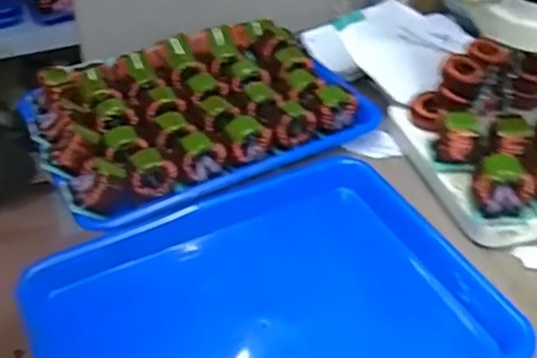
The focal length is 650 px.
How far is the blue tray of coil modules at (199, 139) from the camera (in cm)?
69.6
